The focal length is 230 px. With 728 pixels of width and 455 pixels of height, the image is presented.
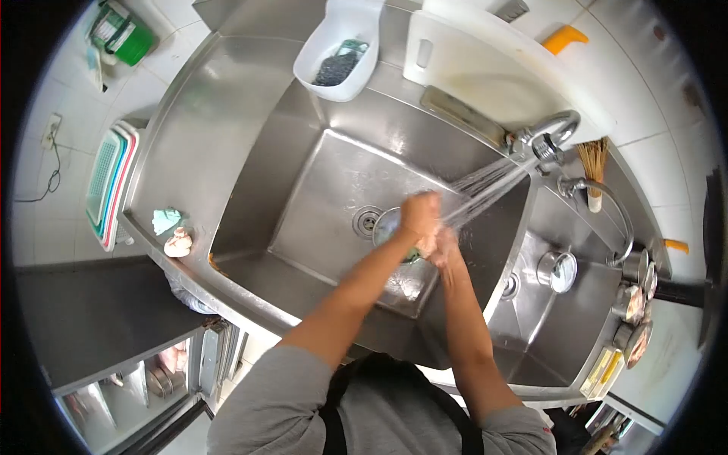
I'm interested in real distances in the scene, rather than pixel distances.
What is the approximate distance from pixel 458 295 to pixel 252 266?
2.291 feet

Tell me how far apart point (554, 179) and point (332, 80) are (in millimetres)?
575

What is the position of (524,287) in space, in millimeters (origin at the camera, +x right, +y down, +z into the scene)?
(677, 256, 819)

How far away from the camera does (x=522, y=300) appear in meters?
0.821

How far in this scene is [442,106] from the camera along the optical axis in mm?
432

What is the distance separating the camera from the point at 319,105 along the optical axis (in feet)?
2.052

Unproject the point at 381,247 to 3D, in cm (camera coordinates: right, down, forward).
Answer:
(2.3, 3.4, 40.3)

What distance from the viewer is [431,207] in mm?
446

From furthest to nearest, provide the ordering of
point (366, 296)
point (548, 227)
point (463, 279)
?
point (548, 227), point (463, 279), point (366, 296)

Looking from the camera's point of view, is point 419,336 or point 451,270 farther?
point 419,336

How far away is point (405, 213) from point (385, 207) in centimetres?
35.8

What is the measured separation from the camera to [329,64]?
1.233 ft

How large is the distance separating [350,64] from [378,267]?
390mm

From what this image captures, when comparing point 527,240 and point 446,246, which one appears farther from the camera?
point 527,240

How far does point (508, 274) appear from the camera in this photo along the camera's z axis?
0.443 m

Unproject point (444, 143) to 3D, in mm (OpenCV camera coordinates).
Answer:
(258, -282, 715)

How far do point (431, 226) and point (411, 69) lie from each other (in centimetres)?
32.9

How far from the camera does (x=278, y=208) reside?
0.766m

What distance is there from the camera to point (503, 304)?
0.829m

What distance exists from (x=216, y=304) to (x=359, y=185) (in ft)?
1.951

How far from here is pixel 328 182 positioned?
800 mm

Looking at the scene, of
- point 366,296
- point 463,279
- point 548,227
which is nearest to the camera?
point 366,296
